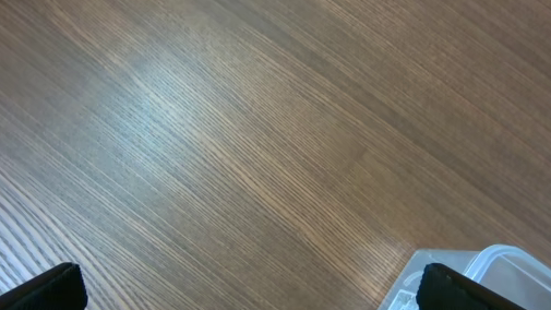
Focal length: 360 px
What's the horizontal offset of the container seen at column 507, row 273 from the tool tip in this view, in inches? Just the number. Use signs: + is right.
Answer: +9
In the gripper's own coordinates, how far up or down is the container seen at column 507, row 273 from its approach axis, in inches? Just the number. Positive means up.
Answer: -6
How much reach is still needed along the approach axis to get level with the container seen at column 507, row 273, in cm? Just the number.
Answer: 16
